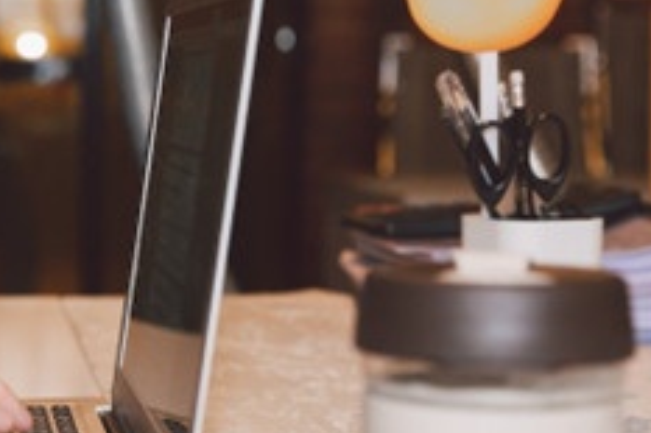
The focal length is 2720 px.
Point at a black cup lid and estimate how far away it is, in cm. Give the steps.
Position in the image: (495, 317)
Opposite edges: (359, 311), (630, 322)
Apparent size = sqrt((630 - 359)^2 + (322 - 311)^2) = 271 px
Actual size ≈ 8.4 cm
Distance from the camera = focal length * actual size / apparent size = 2720 * 8.4 / 271 = 84.3 cm
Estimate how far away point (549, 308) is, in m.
0.836
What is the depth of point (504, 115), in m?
1.276
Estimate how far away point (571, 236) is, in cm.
121.7
